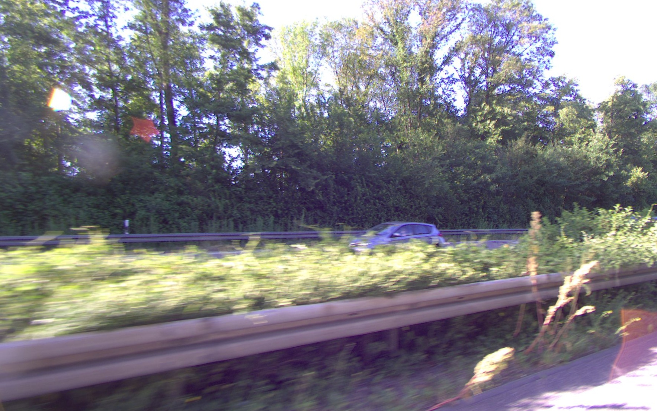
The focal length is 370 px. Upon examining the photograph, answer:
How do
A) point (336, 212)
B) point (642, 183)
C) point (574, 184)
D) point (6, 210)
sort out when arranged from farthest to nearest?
point (642, 183) → point (574, 184) → point (336, 212) → point (6, 210)

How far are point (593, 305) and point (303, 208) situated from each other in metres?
17.3

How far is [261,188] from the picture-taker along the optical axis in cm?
2028

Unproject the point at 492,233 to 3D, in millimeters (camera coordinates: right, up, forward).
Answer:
(12001, -1933, 26479)

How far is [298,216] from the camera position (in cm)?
2128

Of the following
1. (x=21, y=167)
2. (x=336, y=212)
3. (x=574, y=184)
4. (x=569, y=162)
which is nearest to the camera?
(x=21, y=167)

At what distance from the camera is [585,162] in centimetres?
3686

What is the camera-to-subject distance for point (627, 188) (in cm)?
4135

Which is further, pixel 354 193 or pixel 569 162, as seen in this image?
pixel 569 162

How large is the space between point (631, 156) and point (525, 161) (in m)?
21.8

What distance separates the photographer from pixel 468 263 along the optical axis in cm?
408

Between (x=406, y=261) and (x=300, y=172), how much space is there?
1683 cm

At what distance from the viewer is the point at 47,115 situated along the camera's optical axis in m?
16.0

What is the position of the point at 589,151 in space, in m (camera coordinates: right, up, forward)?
(25.73, 5.09, 35.68)

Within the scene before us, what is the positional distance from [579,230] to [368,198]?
16.7 metres

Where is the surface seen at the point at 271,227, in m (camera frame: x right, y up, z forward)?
(-2.90, -1.05, 18.57)

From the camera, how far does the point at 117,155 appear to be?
55.7ft

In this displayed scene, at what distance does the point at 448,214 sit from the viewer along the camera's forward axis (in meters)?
27.5

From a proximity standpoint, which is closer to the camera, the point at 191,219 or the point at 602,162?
the point at 191,219

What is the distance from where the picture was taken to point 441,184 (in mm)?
26005

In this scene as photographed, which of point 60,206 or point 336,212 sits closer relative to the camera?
point 60,206

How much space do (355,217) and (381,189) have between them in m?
2.88

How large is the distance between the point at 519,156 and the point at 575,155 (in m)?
8.32
